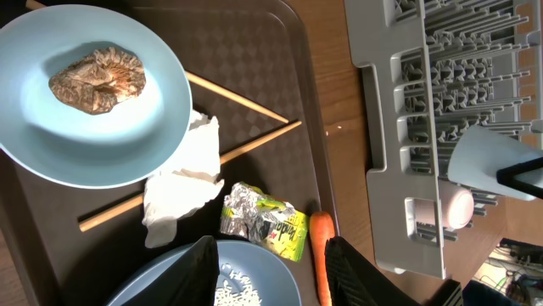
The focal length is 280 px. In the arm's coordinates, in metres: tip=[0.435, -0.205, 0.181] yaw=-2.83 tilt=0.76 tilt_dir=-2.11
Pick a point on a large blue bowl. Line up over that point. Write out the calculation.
Large blue bowl: at (87, 151)
Going straight down, the gripper lands at: (160, 196)
Offset right in the picture ≈ -0.050 m
Offset up in the picture ≈ 0.036 m
Picture right, in the arm's axes = (cos(yaw), sin(yaw)) = (cos(-2.83), sin(-2.83)) = (-0.952, -0.307)
Picture up, in the arm's axes = (-sin(yaw), cos(yaw)) = (0.307, -0.952)
Move = offset right × picture right + offset up × picture up = -0.050 × (-0.952, -0.307) + 0.036 × (0.307, -0.952) = (0.059, -0.019) m
New position = tip + move = (0.435, -0.205) + (0.059, -0.019) = (0.494, -0.224) m
Length of the move = √(0.059² + (-0.019)²) = 0.062 m
Lined up before moving (within 0.02 m)? 0.062 ≥ 0.02, so no
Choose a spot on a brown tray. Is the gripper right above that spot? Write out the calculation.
Brown tray: at (236, 39)
Going straight down, the gripper lands at: (160, 196)
Offset right in the picture ≈ 0.079 m
Offset up in the picture ≈ 0.156 m
Picture right, in the arm's axes = (cos(yaw), sin(yaw)) = (cos(-2.83), sin(-2.83)) = (-0.952, -0.307)
Picture up, in the arm's axes = (-sin(yaw), cos(yaw)) = (0.307, -0.952)
Move = offset right × picture right + offset up × picture up = 0.079 × (-0.952, -0.307) + 0.156 × (0.307, -0.952) = (-0.027, -0.173) m
New position = tip + move = (0.435, -0.205) + (-0.027, -0.173) = (0.408, -0.378) m
Length of the move = √((-0.027)² + (-0.173)²) = 0.175 m
Lined up (within 0.02 m)? 0.175 ≥ 0.02, so no
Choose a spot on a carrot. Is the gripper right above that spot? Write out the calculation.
Carrot: at (321, 223)
Going straight down, the gripper lands at: (160, 196)
Offset right in the picture ≈ 0.185 m
Offset up in the picture ≈ -0.047 m
Picture right, in the arm's axes = (cos(yaw), sin(yaw)) = (cos(-2.83), sin(-2.83)) = (-0.952, -0.307)
Picture up, in the arm's axes = (-sin(yaw), cos(yaw)) = (0.307, -0.952)
Move = offset right × picture right + offset up × picture up = 0.185 × (-0.952, -0.307) + (-0.047) × (0.307, -0.952) = (-0.191, -0.012) m
New position = tip + move = (0.435, -0.205) + (-0.191, -0.012) = (0.244, -0.217) m
Length of the move = √((-0.191)² + (-0.012)²) = 0.191 m
Lined up (within 0.02 m)? 0.191 ≥ 0.02, so no
